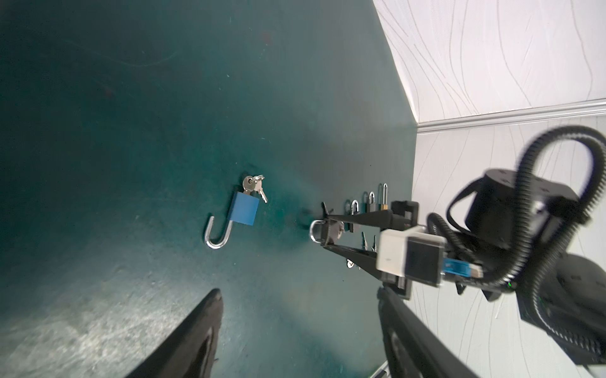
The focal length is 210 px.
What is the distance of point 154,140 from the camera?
145 millimetres

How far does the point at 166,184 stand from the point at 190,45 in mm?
100

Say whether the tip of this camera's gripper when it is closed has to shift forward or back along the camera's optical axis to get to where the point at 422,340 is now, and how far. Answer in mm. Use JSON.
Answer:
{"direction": "back", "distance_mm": 29}

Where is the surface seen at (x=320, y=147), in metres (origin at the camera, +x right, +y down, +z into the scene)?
(0.030, -0.045, 0.302)

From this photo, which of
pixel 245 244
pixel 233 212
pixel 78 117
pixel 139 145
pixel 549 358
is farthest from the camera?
pixel 549 358

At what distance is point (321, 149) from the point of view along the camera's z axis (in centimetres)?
30.5

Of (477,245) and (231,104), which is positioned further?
(477,245)

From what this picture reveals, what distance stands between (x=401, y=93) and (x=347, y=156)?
1.306 ft

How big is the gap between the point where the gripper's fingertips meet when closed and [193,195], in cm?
11.6

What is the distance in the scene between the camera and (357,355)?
1.363 ft

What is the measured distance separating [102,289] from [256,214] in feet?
0.391

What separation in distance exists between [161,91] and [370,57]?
1.386 ft

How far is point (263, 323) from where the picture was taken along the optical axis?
0.225 m

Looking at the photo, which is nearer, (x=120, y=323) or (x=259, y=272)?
(x=120, y=323)

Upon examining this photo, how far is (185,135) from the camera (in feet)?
0.526

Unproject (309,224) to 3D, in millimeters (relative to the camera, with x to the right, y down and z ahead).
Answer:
(14, 54, 285)

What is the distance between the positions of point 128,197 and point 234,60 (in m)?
0.135

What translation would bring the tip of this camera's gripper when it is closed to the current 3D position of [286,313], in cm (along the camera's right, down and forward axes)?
(-1.5, 9.7, 15.9)

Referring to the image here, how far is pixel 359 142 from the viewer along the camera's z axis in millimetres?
407

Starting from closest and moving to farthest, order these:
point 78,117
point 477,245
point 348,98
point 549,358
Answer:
point 78,117 < point 477,245 < point 348,98 < point 549,358

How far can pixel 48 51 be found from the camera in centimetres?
10.8

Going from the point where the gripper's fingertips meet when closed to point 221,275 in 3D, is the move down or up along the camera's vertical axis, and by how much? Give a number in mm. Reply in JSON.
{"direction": "down", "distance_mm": 26}

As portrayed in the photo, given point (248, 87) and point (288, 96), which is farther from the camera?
point (288, 96)

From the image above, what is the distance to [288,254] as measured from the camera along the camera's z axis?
10.00 inches

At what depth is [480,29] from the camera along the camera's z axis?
18.35 inches

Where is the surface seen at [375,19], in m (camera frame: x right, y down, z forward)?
(0.166, -0.328, 0.460)

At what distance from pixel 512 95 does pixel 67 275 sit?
943mm
